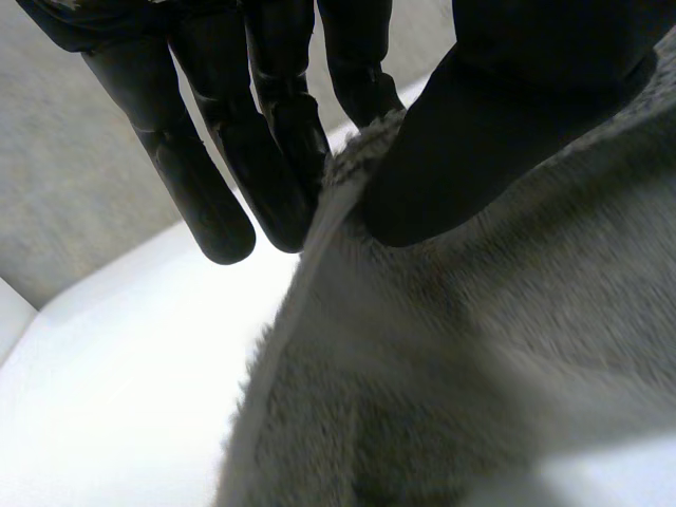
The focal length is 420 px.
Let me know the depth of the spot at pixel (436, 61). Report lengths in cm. 68.0 centimeters
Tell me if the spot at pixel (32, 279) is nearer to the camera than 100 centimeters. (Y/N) Y
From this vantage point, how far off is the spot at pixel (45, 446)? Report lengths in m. 0.279 meters
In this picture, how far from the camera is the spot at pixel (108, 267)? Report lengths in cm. 60.9 centimeters
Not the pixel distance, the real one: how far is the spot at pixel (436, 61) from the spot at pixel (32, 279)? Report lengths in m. 0.708 meters
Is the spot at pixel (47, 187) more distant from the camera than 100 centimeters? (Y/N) N
